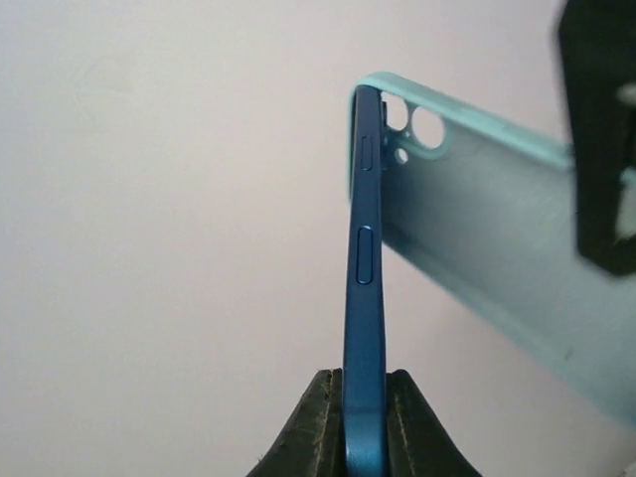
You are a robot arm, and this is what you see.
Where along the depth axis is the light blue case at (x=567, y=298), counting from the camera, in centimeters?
14.6 centimeters
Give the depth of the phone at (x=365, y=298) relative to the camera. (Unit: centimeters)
8.7 centimeters
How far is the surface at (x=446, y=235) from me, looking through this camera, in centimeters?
16.9 centimeters
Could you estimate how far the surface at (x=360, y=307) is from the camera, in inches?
3.4 inches
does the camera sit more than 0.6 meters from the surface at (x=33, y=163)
no
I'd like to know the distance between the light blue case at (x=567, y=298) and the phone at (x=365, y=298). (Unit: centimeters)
9.9 centimeters
